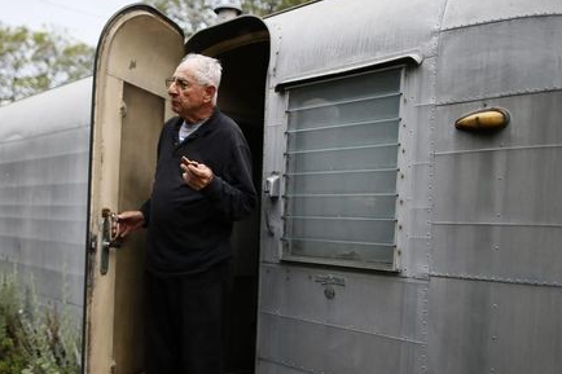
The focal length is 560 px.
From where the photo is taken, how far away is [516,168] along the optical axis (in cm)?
238

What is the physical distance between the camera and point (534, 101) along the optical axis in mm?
2378

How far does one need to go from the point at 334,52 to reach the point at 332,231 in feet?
3.05

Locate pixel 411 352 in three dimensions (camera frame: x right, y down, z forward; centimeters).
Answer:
(58, 75, 255)

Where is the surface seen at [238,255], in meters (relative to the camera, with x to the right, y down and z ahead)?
(-0.35, 0.57, 4.64)

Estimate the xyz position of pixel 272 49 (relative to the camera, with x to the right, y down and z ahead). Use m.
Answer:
(-0.06, -0.79, 3.30)

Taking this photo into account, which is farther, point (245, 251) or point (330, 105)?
point (245, 251)

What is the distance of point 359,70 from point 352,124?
0.88 feet

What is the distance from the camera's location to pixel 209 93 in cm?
289

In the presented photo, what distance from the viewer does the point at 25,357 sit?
15.3 ft

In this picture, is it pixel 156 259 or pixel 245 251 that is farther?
pixel 245 251

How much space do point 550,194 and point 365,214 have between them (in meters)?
0.82

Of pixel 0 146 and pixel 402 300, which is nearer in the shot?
pixel 402 300

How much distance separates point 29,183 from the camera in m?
5.98

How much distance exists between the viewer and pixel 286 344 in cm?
305

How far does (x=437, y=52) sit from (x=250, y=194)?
1.07m

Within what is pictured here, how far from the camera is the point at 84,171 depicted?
200 inches

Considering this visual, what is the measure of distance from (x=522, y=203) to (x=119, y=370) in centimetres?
231

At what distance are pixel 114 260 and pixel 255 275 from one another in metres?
1.80

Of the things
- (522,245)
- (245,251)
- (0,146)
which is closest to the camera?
(522,245)

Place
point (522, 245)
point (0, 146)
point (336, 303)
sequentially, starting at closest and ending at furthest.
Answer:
point (522, 245), point (336, 303), point (0, 146)

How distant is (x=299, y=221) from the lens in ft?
10.2

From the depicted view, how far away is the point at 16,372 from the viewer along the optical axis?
14.7 feet
